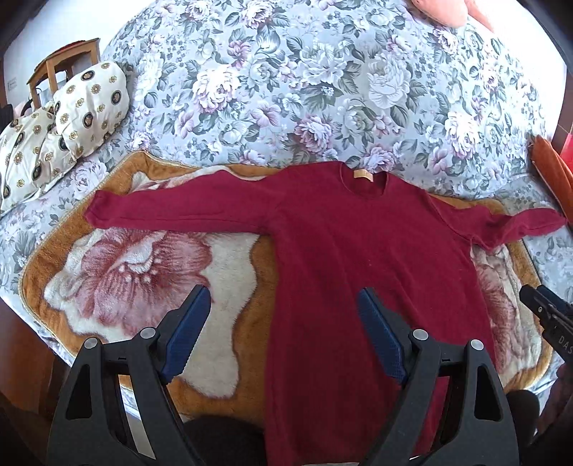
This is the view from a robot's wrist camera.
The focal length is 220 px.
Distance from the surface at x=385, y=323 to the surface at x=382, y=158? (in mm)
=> Just about 437 mm.
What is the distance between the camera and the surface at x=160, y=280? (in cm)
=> Around 26.4 cm.
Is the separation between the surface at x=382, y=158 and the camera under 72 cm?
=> Yes.
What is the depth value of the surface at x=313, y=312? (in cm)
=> Roughly 23.4 cm.
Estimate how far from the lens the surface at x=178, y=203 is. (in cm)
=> About 35.6 cm from the camera.
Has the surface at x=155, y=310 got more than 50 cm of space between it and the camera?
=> No.
